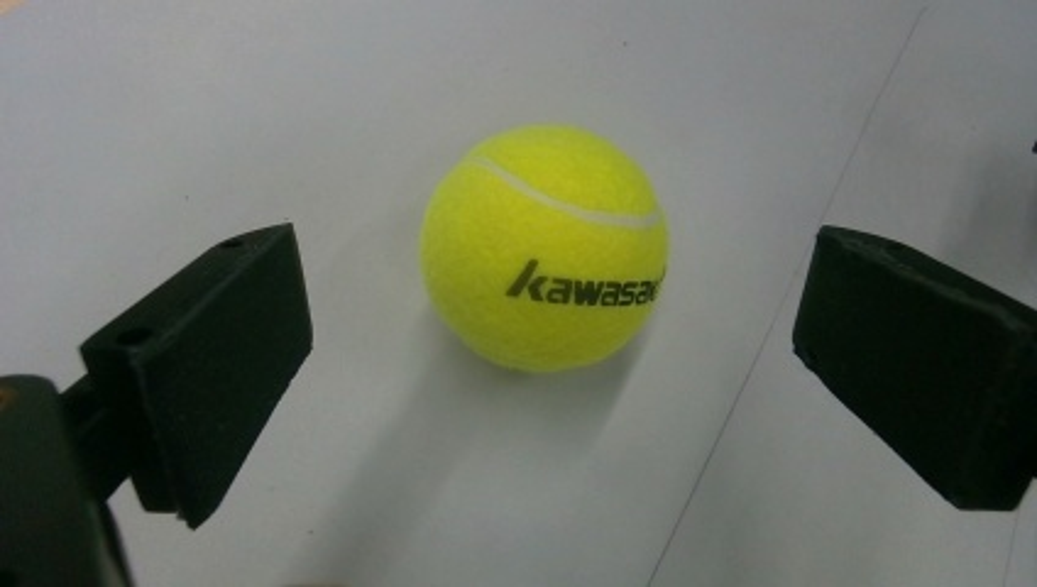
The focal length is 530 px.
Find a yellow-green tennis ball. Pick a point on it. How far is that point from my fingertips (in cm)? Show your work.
Where the fingertips would meet: at (542, 270), depth ≈ 10.8 cm
Yellow-green tennis ball: at (546, 223), depth ≈ 11.6 cm
Forward = object depth - fingertip depth = 11.6 - 10.8 = 0.8 cm
Right of the fingertips ≈ 0.1 cm
Down from the fingertips ≈ -1.1 cm
Distance = √(forward² + right² + down²) = √(0.8² + 0.1² + (-1.1)²) = 1.4 cm
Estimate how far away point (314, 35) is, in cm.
21.4
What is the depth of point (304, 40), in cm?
21.2
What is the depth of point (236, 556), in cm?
13.8
